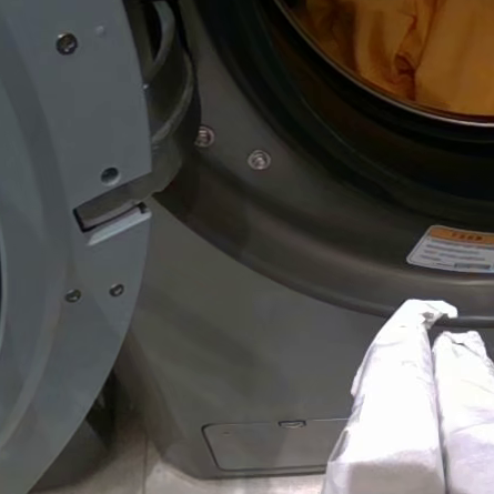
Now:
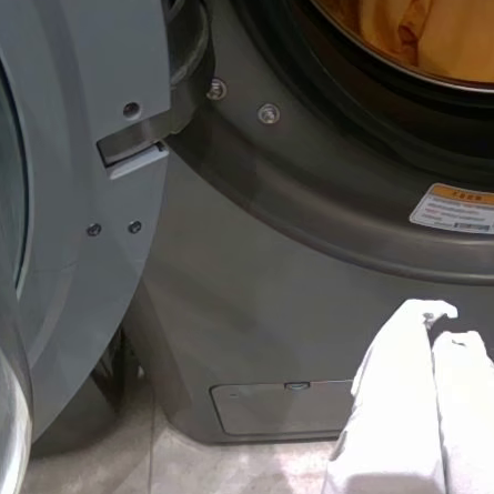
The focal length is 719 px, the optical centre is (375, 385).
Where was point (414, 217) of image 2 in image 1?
[412, 258]
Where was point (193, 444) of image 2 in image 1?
[187, 478]
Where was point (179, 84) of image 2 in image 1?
[161, 142]
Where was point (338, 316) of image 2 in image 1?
[333, 358]
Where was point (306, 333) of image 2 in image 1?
[301, 374]
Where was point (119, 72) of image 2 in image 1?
[95, 139]
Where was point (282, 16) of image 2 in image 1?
[271, 64]
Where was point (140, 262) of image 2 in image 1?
[123, 324]
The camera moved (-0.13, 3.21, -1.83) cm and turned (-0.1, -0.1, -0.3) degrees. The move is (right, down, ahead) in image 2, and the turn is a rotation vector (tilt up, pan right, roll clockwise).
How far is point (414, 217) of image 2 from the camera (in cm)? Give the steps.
Same point in image 1: (412, 258)
Lens distortion: small
Corrected for the turn = (412, 258) rotated by (0.1, 0.1, 0.3) degrees = (414, 257)
Parallax in y = 257 - 217 = 40 px
Pixels from centre = 257 - 385 = -128 px
Depth = (focal length * move down - pixels from centre * move ahead) / parallax = (719 * 3.21 - (-128) * (-1.83)) / 40 = (2307.99 - 234.24) / 40 = 2073.75 / 40 = 51.8 cm
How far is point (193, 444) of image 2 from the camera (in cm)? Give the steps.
Same point in image 1: (187, 478)
Lens distortion: small
Corrected for the turn = (187, 478) rotated by (0.1, 0.1, 0.3) degrees = (188, 476)
Parallax in y = 476 - 444 = 32 px
Pixels from centre = 476 - 385 = 91 px
Depth = (focal length * move down - pixels from centre * move ahead) / parallax = (719 * 3.21 - 91 * (-1.83)) / 32 = (2307.99 - (-166.53)) / 32 = 2474.52 / 32 = 77.3 cm
